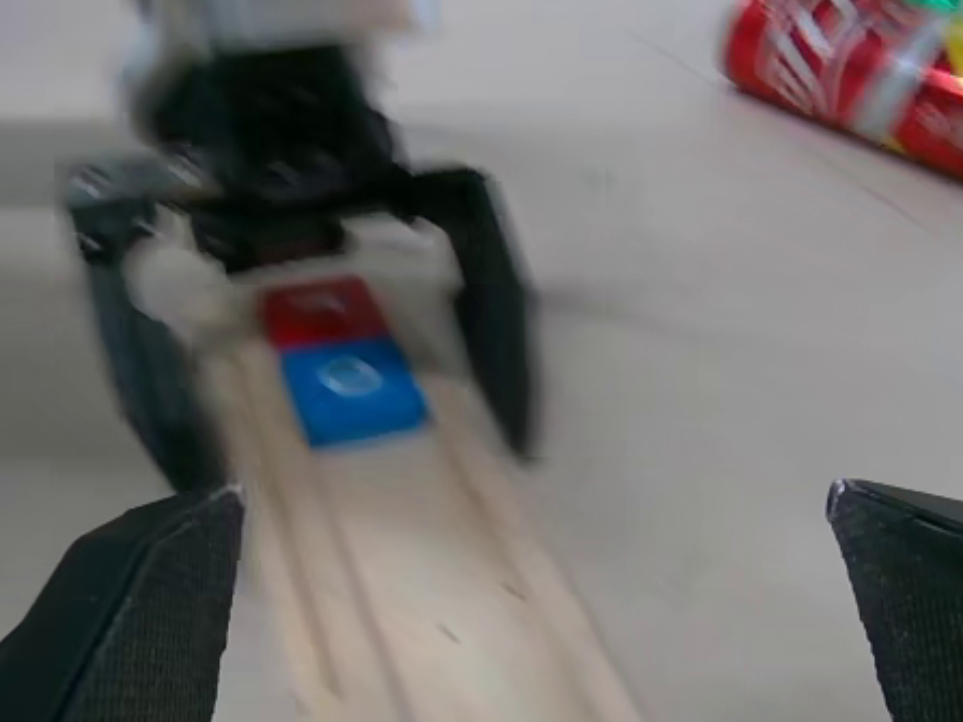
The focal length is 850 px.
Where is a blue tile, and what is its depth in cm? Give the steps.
Location: (354, 391)
Endpoints: (293, 403), (412, 379)
Span in pixels = sqrt((412 - 293)**2 + (403 - 379)**2) = 121 px
True span ~ 3.0 cm
Distance = focal length * true span / span in pixels = 850 * 3.0 / 121 = 21.1 cm
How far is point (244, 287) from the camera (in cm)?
24.4
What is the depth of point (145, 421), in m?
0.17
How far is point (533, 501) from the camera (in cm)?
19.3
